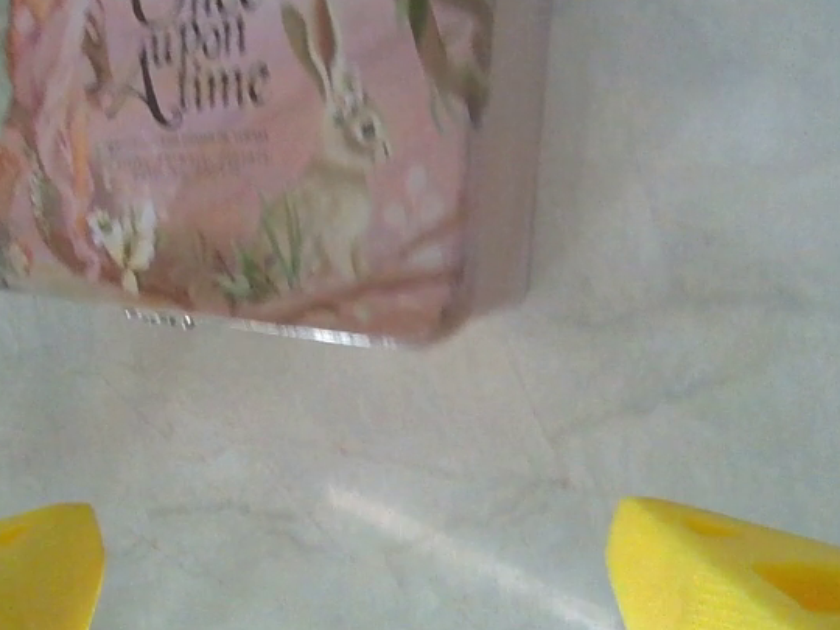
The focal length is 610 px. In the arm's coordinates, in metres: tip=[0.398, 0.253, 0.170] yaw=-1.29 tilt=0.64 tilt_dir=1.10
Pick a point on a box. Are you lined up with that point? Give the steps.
Box: at (241, 114)
Going straight down, the gripper lands at: (550, 379)
Gap right in the picture ≈ -0.074 m
Gap up in the picture ≈ 0.089 m
Picture right, in the arm's axes = (cos(yaw), sin(yaw)) = (cos(-1.29), sin(-1.29)) = (0.277, -0.961)
Picture up, in the arm's axes = (-sin(yaw), cos(yaw)) = (0.961, 0.277)
Move = gap right × picture right + gap up × picture up = -0.074 × (0.277, -0.961) + 0.089 × (0.961, 0.277) = (0.065, 0.096) m
Target = tip + move = (0.398, 0.253) + (0.065, 0.096) = (0.463, 0.349) m
Length of the move = √(0.065² + 0.096²) = 0.116 m
Lined up (within 0.02 m)? 0.116 ≥ 0.02, so no
